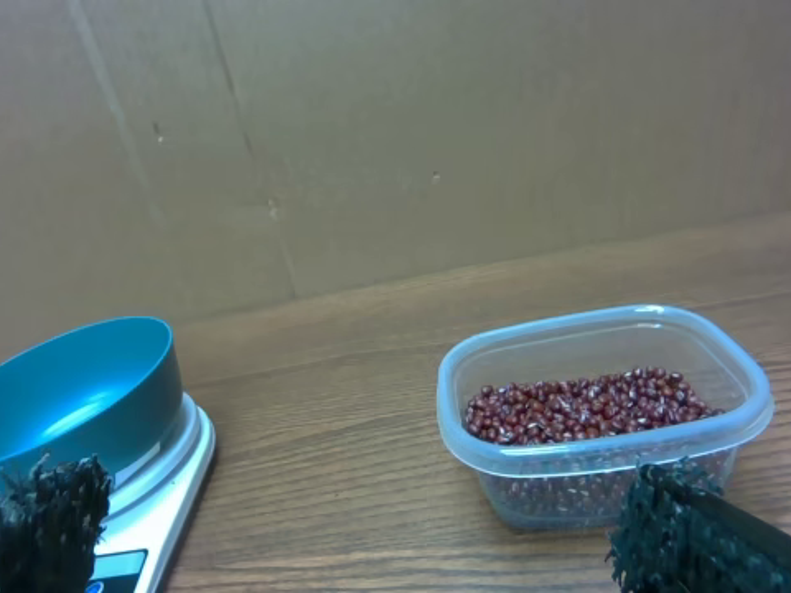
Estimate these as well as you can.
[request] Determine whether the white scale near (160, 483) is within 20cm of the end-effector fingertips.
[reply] No.
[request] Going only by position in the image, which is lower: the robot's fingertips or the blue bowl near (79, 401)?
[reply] The robot's fingertips.
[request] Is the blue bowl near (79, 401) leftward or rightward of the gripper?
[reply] Left.
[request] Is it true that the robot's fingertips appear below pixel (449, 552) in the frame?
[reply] No.
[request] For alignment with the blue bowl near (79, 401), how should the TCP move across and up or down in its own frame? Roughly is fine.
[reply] 0.24m to the left, 0.19m down.
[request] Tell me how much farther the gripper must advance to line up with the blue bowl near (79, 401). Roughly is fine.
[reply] 0.29m.
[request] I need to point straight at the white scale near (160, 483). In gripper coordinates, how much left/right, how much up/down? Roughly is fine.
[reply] 0.14m to the left, 0.19m down.
